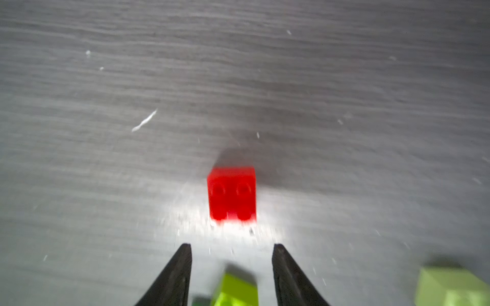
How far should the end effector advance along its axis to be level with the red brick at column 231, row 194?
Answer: 2.7 cm
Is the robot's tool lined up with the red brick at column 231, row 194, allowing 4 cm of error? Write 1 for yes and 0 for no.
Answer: 1
